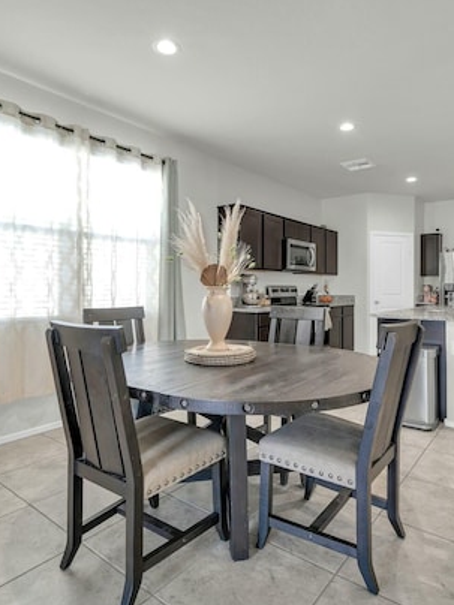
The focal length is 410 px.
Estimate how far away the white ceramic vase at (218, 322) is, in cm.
199.4
